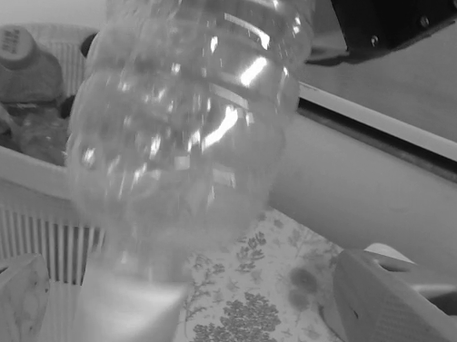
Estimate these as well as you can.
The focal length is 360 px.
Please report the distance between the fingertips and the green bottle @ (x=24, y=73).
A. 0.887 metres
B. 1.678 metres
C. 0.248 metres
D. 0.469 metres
C.
